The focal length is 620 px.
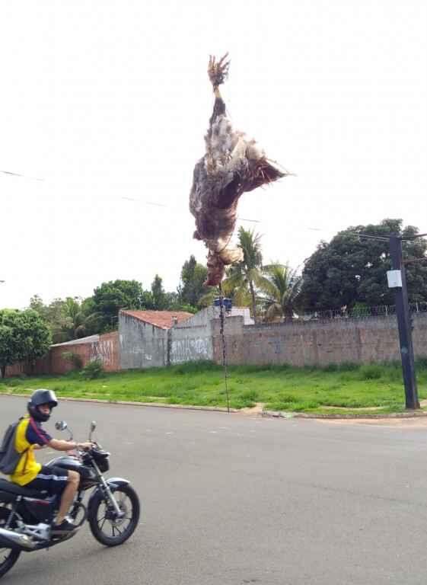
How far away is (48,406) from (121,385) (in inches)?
1011

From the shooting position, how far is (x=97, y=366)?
38.5 metres

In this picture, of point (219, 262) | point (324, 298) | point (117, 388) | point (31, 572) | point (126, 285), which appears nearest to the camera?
point (31, 572)

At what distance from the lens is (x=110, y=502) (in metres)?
5.95

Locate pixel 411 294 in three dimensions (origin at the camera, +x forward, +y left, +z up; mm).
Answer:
(33875, -10746, -103)

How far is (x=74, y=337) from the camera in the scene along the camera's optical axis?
53.3 m

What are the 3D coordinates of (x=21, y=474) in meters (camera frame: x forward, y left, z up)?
(5.43, 1.67, -1.59)

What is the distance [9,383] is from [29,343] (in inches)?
113

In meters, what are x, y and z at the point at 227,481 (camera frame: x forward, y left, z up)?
(8.67, -0.19, -2.62)

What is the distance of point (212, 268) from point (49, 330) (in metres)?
38.2

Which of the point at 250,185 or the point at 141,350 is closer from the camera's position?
the point at 250,185

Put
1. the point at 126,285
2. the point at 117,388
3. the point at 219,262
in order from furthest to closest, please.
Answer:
the point at 126,285
the point at 117,388
the point at 219,262

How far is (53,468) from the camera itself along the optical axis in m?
5.62

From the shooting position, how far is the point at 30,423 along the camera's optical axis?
5477 mm

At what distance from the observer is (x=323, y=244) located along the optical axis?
124ft

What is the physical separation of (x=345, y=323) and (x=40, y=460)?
58.0 feet

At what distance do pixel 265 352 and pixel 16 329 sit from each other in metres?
18.9

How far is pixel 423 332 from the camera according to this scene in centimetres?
2389

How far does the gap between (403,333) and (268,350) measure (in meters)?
11.7

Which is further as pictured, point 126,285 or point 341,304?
point 126,285

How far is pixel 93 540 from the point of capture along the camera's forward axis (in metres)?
6.23

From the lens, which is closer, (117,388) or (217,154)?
(217,154)

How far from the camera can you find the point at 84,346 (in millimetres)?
42438
